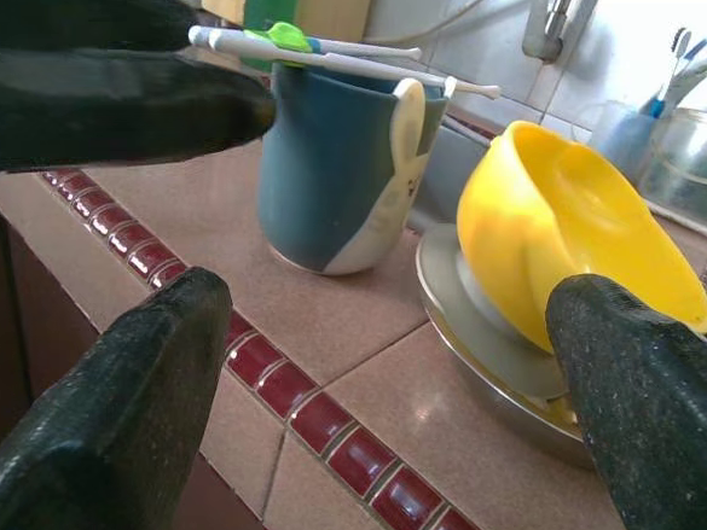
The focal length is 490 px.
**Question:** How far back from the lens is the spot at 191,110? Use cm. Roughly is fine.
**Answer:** Looks like 13 cm.

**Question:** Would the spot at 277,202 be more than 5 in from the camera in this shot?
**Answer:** Yep

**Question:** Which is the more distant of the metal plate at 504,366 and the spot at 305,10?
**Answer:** It would be the spot at 305,10.

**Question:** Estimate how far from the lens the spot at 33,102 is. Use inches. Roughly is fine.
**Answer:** Approximately 4 in.

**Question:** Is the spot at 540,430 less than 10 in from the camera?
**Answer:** Yep

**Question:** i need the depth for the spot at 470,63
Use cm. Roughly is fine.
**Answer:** 66 cm.

